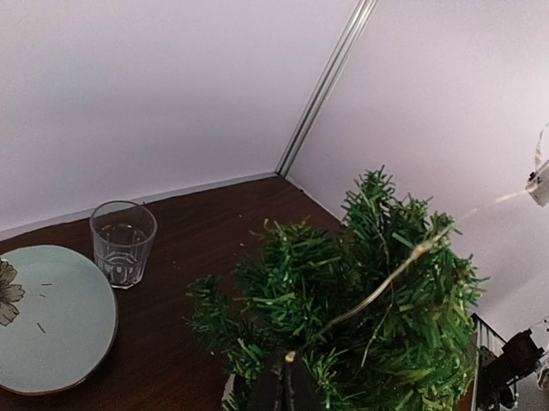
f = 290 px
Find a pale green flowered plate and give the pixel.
(51, 317)
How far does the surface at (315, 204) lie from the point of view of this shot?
766 mm
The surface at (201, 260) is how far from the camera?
436 mm
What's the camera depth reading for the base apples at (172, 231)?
can't see any base apples
